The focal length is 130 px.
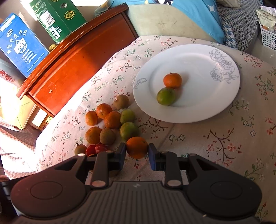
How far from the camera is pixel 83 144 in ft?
0.82

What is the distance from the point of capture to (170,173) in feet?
0.22

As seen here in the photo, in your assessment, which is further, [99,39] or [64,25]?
[99,39]

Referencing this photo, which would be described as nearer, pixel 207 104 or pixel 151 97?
pixel 207 104

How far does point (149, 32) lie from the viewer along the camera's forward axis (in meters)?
0.39

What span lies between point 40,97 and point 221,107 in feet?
1.60

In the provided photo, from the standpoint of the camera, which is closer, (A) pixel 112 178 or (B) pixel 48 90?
(A) pixel 112 178

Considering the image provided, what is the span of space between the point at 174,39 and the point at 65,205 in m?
0.39

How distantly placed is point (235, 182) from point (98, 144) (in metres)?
0.20

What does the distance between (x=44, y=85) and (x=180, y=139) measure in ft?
1.40

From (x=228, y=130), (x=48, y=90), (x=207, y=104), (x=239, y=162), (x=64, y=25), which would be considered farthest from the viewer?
(x=48, y=90)

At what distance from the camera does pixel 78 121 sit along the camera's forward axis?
0.31 m

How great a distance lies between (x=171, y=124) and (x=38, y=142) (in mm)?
446

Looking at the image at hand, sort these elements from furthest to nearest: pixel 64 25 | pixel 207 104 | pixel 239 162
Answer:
pixel 64 25, pixel 207 104, pixel 239 162

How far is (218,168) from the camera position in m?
0.06

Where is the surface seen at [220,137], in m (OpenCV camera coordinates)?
(0.111, 0.029, 0.141)

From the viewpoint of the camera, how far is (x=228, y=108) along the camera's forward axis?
0.15 meters

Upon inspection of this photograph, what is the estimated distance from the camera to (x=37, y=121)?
0.47 meters

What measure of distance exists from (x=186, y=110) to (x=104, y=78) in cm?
27.5

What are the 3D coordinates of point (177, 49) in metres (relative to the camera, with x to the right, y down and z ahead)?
(0.098, -0.154, 0.260)

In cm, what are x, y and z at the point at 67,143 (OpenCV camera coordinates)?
(-16.8, 6.8, 27.7)

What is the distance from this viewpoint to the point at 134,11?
1.125ft

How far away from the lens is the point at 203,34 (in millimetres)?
241
